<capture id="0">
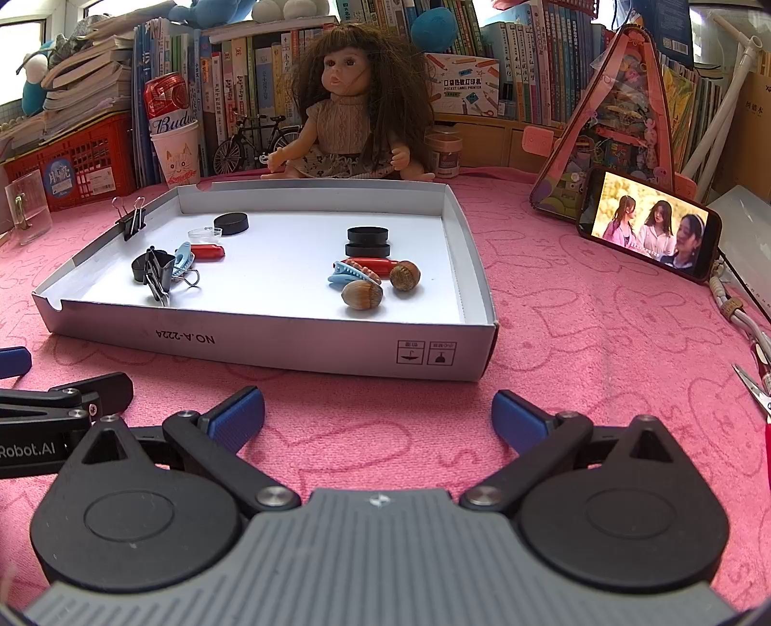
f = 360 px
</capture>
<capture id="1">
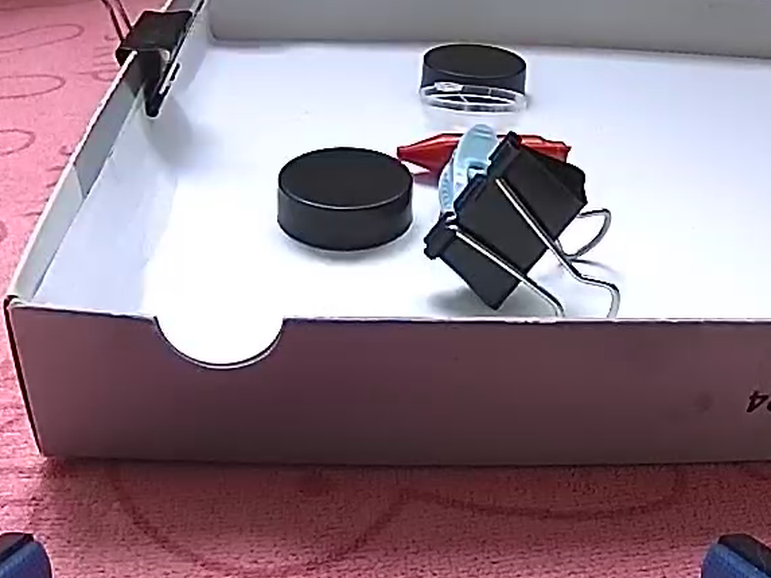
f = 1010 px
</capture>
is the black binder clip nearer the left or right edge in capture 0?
left
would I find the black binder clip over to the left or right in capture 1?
right
